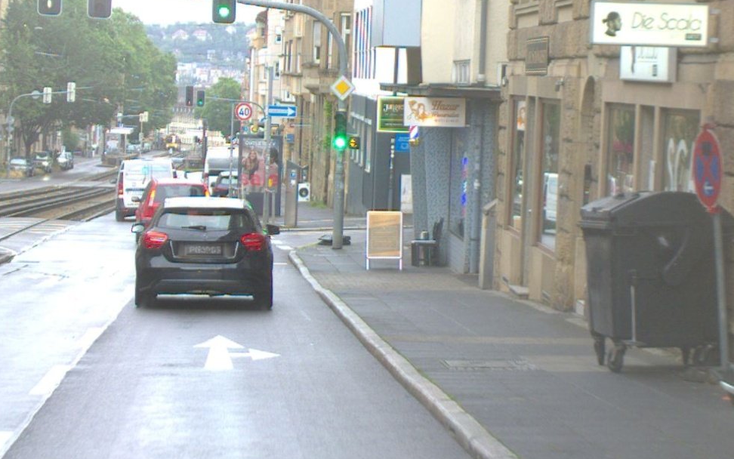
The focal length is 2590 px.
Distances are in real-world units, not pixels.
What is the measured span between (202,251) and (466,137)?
1686 cm

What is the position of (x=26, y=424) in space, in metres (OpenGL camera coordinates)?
(-2.12, -1.21, -16.04)

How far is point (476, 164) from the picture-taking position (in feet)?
159

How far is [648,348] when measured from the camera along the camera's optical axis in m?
21.0

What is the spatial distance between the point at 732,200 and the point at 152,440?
6147 millimetres

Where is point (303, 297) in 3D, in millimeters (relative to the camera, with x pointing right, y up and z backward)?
(-783, -841, -32253)

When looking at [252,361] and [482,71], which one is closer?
[252,361]

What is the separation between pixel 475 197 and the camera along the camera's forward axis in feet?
159

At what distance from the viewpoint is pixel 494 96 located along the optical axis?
44.4 m

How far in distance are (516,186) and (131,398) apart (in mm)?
26918

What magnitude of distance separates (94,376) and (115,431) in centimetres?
475

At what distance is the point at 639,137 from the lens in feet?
92.2

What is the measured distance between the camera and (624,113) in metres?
28.7

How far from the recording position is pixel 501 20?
44.3 meters

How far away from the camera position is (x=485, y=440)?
15466 mm

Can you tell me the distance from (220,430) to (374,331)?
1083 cm

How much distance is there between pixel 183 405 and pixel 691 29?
6868 mm

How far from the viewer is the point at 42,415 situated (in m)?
16.5

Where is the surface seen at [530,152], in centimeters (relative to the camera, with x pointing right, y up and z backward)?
(239, 111, -3812)
